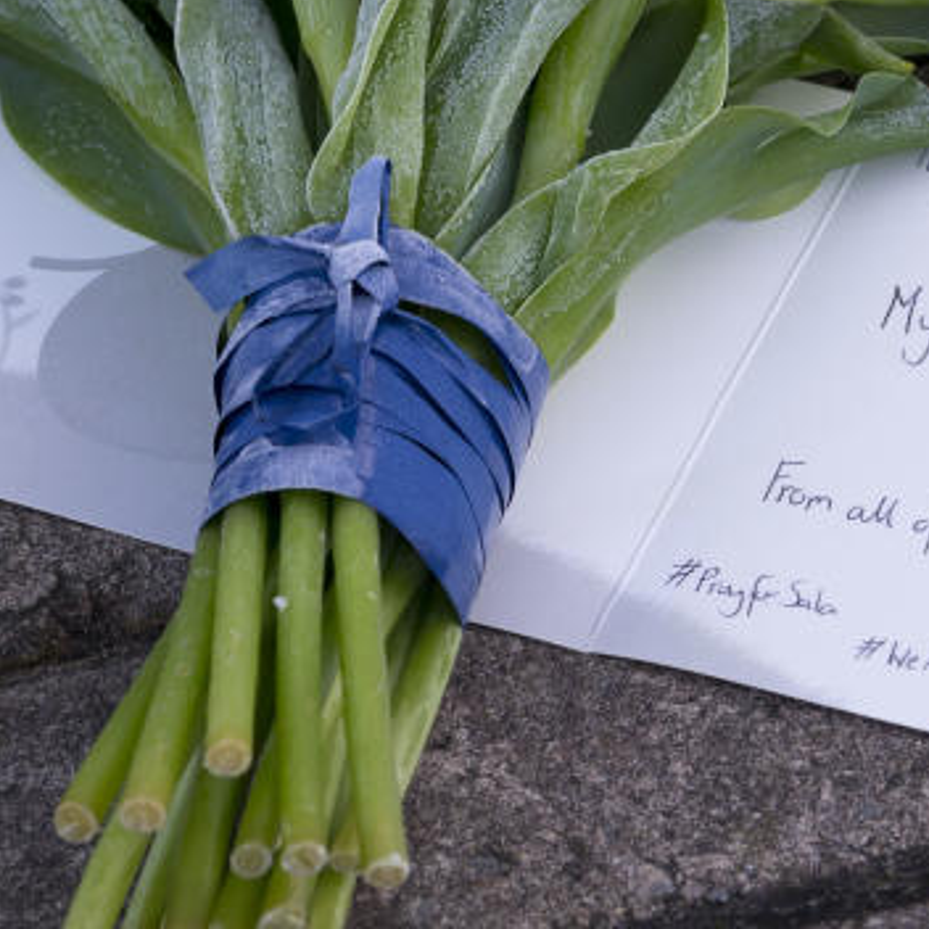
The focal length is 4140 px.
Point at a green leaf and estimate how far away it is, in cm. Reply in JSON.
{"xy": [822, 149], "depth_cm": 68.7}
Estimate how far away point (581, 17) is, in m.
0.67
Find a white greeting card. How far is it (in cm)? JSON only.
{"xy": [927, 455], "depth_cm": 68.3}
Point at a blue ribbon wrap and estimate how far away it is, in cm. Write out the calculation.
Pixel: (373, 378)
Edge pixels: (257, 241), (489, 531)
Span in pixels = √((489 - 257)² + (531 - 241)²) = 371 px
True span ≈ 5.7 cm
Distance = focal length × true span / span in pixels = 4140 × 5.7 / 371 = 63.6 cm
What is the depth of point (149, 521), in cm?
67.7
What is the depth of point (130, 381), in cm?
69.4
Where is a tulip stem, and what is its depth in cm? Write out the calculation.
Pixel: (368, 692)
Edge pixels: (347, 497), (386, 888)
Span in pixels = √((386 - 347)² + (888 - 497)²) = 393 px
True span ≈ 5.6 cm
Distance = focal length × true span / span in pixels = 4140 × 5.6 / 393 = 59.0 cm
